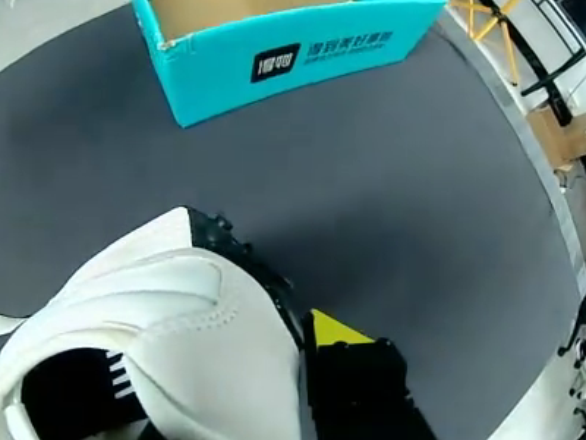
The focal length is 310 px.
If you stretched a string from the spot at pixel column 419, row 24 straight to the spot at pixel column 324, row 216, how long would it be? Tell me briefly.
That's roughly 32.2 centimeters.

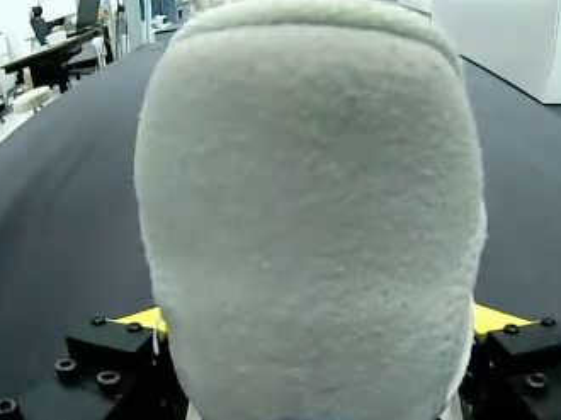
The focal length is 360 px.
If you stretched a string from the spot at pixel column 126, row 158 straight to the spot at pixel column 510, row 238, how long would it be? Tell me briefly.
That's roughly 28.2 centimeters.

